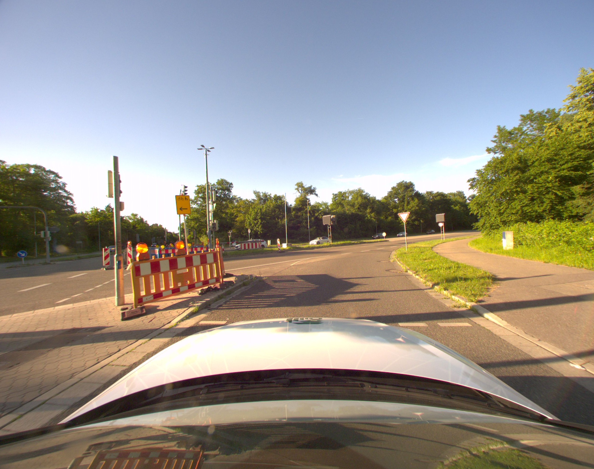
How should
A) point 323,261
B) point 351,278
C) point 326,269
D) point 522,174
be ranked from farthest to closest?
point 522,174 → point 323,261 → point 326,269 → point 351,278

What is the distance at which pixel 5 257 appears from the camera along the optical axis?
42.9 m

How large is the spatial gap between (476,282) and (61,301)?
10.9 m

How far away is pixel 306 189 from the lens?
76019 millimetres

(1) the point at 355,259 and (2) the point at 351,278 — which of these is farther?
(1) the point at 355,259

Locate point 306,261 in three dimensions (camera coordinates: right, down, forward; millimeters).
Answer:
(303, 1584, 12473)

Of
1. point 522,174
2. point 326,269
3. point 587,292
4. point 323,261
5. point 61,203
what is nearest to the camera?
point 587,292

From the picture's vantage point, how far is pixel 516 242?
515 inches

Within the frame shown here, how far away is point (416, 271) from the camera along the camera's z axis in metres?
7.96

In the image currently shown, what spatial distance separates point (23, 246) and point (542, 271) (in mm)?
74356

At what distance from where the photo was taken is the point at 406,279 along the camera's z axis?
724 centimetres

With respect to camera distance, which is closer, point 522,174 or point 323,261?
point 323,261

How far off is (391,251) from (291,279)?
41.7 ft

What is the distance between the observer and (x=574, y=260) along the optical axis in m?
7.25

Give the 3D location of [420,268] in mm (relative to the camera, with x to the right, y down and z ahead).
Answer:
(4497, 1290, 8345)

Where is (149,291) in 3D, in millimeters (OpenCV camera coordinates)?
(-4562, 1724, 6669)

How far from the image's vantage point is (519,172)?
17985 millimetres

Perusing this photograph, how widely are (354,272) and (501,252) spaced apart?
819cm

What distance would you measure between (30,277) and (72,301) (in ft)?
31.5

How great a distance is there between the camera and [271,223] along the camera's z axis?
50.7 metres

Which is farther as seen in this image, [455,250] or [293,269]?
[455,250]

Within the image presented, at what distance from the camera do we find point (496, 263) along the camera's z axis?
8659 mm

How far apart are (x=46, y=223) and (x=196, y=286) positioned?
2752 centimetres
